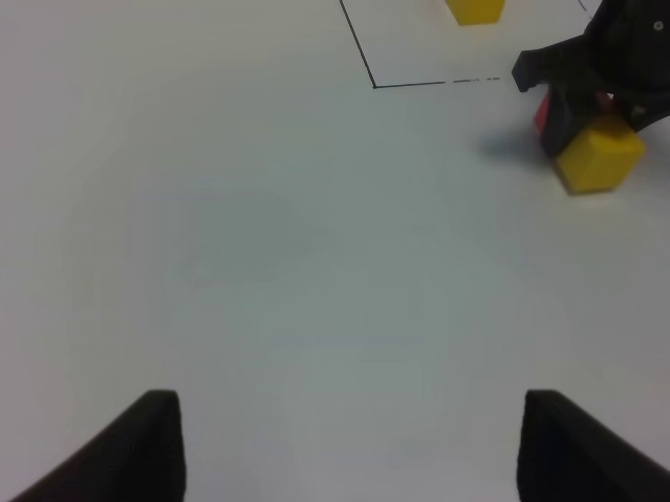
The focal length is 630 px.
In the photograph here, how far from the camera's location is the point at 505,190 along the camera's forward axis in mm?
519

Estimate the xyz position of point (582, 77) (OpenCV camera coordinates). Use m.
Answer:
(0.181, -0.128, 0.470)

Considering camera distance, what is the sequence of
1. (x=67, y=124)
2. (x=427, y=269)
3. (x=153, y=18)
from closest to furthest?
(x=427, y=269) → (x=67, y=124) → (x=153, y=18)

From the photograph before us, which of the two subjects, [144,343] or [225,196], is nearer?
[144,343]

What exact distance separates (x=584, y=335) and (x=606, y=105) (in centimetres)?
19.4

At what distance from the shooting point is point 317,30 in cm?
64.9

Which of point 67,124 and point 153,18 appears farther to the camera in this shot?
point 153,18

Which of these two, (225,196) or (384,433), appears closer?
(384,433)

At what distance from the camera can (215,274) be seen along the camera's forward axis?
444 millimetres

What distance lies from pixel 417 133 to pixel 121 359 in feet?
1.019

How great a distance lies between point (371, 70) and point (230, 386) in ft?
1.161

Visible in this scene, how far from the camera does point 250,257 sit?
45.5 cm

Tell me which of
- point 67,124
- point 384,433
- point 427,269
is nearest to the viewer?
point 384,433

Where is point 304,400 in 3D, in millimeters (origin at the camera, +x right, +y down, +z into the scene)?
(-18, 90, 383)

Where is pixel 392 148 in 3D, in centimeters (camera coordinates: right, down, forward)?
(4.9, -8.7, 54.1)

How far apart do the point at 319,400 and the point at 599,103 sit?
0.311 metres

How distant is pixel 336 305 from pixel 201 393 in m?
0.106

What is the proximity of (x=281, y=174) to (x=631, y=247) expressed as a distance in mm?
277

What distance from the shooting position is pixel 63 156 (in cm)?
51.5

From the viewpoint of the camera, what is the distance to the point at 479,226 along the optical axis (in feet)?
1.608

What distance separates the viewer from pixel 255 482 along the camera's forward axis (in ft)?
1.149

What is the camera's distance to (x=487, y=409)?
38.7cm

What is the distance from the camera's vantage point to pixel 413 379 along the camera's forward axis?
397 millimetres
